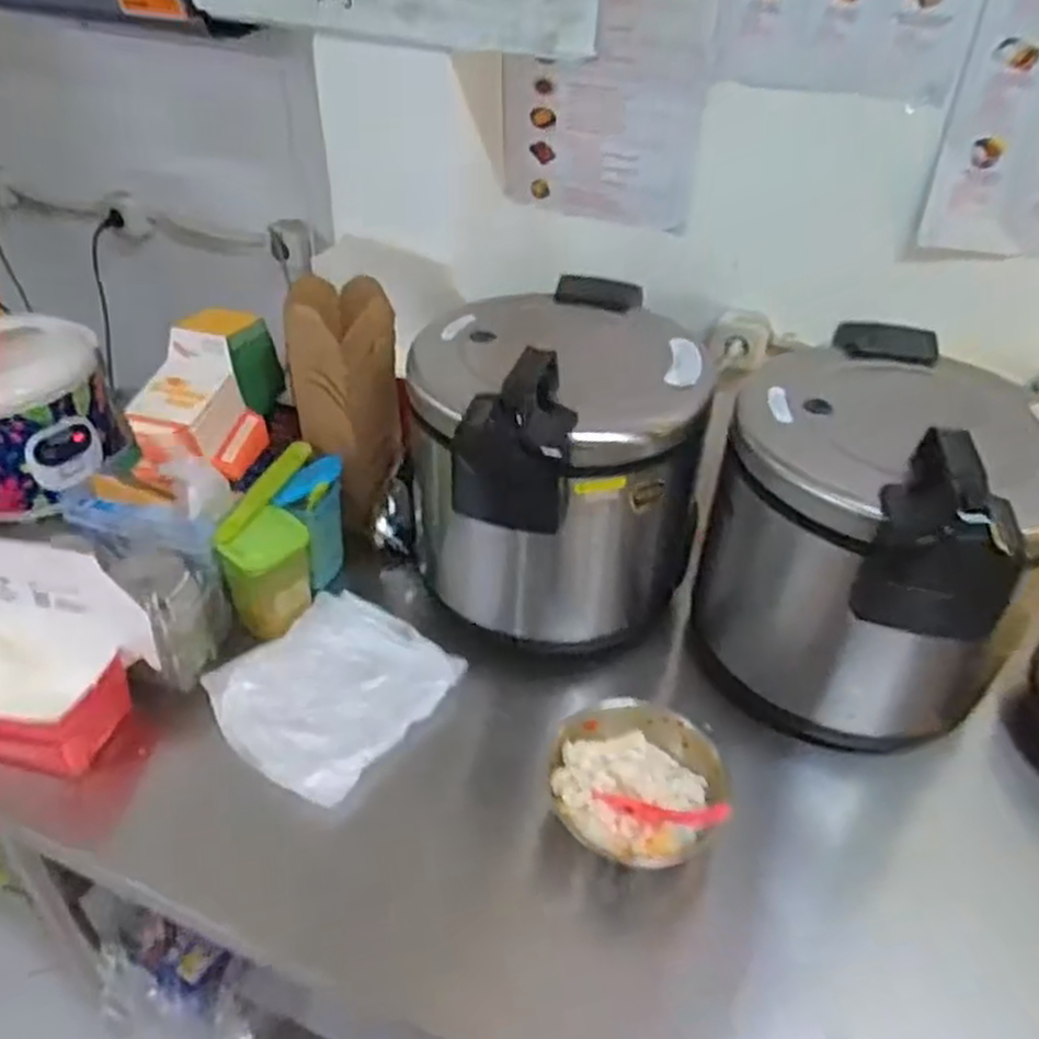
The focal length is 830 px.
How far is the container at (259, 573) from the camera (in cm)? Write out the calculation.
Edge pixels: (265, 507), (265, 641)
Actual size ≈ 17.0 cm
Apparent size = 641 − 507 = 134 px
Distance from the camera = focal length × actual size ÷ apparent size = 830 × 17.0 ÷ 134 = 105.3 cm
